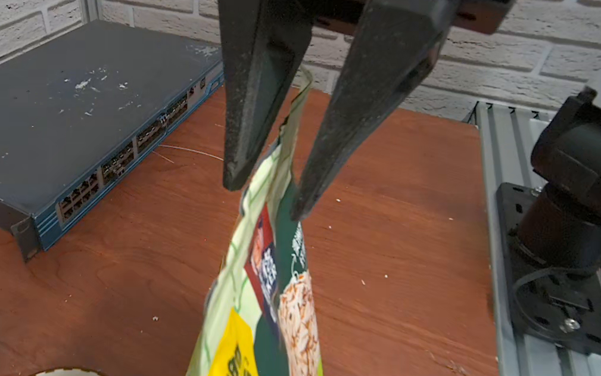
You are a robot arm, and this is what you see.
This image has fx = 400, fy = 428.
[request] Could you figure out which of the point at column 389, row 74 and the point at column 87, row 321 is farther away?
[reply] the point at column 87, row 321
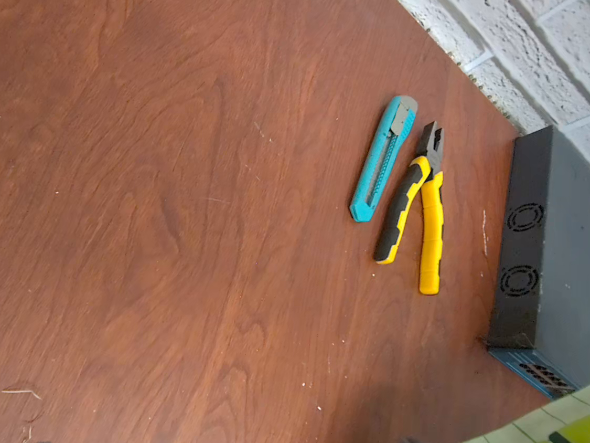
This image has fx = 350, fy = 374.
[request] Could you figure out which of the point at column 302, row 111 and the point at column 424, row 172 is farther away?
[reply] the point at column 424, row 172
